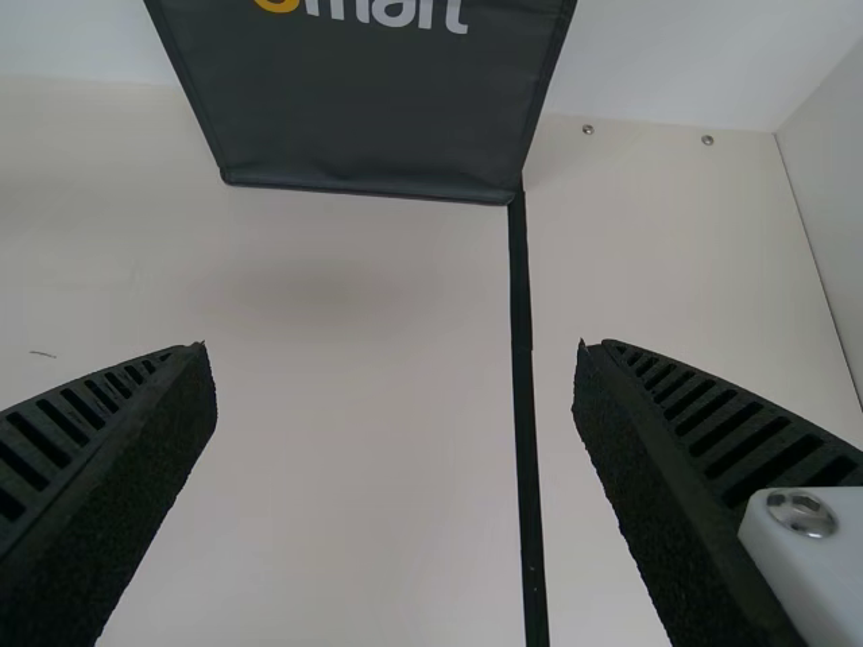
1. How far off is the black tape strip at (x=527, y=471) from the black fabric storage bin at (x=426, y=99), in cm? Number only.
31.3
